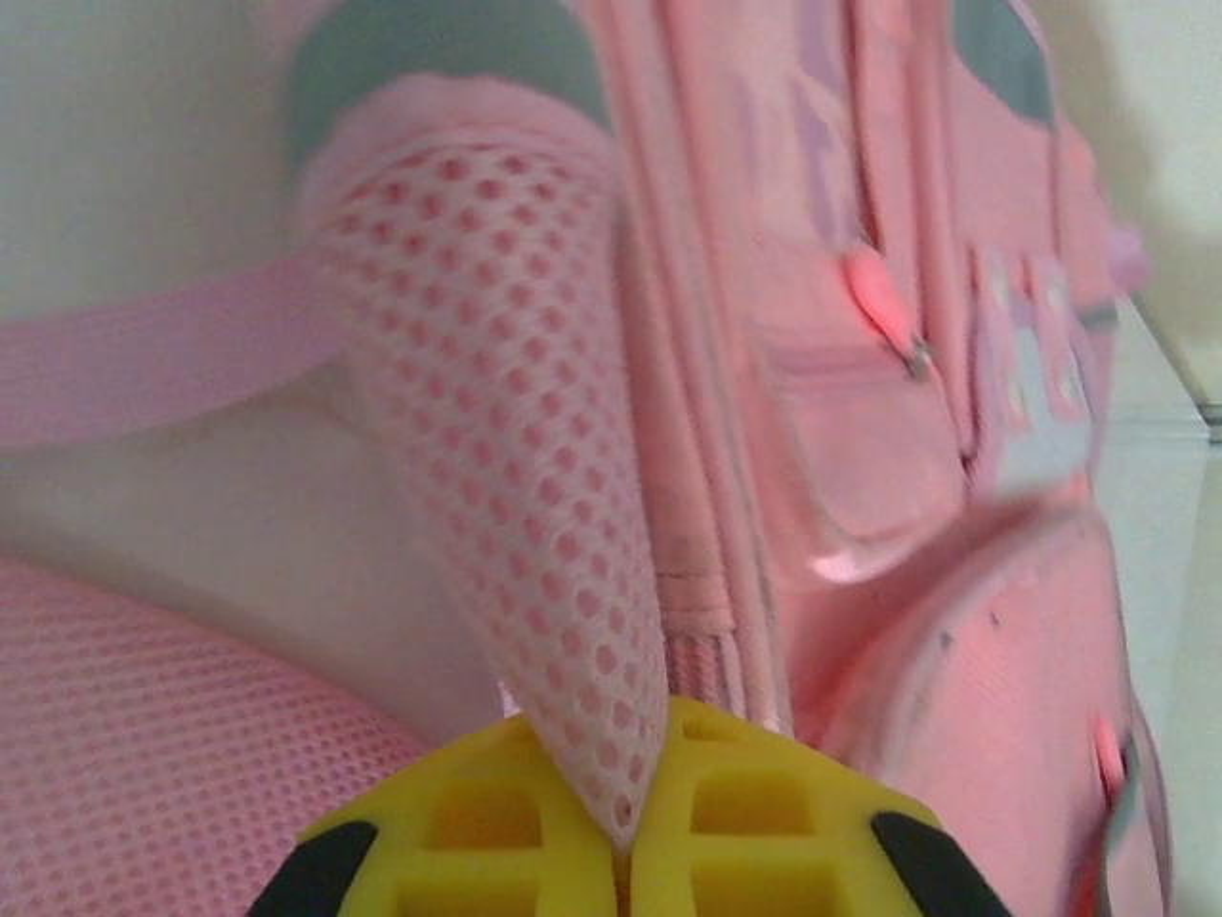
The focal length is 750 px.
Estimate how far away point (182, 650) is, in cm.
14.9
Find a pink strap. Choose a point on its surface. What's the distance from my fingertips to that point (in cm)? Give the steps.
Where the fingertips would meet: pixel (626, 732), depth ≈ 9.3 cm
Pink strap: pixel (167, 358), depth ≈ 15.1 cm
Ahead = object depth − fingertip depth = 15.1 − 9.3 = 5.8 cm
Right of the fingertips ≈ -9.2 cm
Down from the fingertips ≈ -5.4 cm
Distance = √(ahead² + right² + down²) = √(5.8² + (-9.2)² + (-5.4)²) = 12.1 cm
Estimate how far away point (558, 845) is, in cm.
6.0
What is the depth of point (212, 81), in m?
0.156
